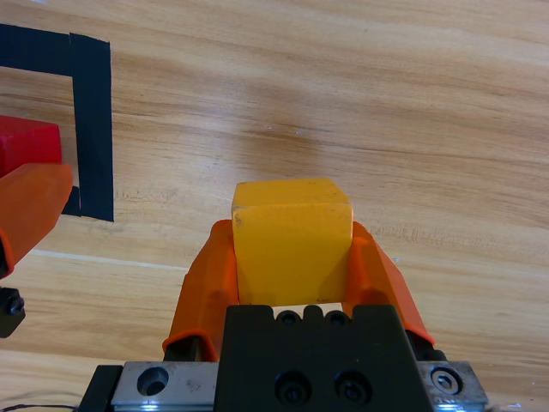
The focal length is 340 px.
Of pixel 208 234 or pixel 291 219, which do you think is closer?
pixel 291 219

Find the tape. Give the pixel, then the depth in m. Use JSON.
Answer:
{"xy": [90, 129], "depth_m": 0.187}

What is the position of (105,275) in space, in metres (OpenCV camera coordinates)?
(-0.114, 0.042, 0.226)

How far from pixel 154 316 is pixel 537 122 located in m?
0.27

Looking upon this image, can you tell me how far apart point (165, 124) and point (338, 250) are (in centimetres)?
12.4

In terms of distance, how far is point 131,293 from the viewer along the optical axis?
0.762 ft

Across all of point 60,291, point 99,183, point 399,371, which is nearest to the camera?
point 399,371

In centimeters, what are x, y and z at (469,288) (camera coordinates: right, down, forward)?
(14.1, 5.4, 24.0)

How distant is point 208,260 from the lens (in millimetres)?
111

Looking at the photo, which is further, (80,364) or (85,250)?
(80,364)

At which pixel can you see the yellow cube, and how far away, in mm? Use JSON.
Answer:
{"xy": [292, 249], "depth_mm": 117}

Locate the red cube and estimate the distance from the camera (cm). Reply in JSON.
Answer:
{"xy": [30, 142], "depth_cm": 15.2}

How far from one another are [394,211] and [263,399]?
0.575ft

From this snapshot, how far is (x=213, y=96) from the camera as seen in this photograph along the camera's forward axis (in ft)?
0.60

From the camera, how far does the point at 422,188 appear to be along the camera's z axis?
207mm

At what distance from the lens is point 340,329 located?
0.07m

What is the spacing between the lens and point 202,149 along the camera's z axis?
7.62 inches

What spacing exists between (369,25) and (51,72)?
0.17 metres

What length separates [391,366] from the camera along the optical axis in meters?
0.07

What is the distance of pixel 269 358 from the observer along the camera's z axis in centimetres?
6.8
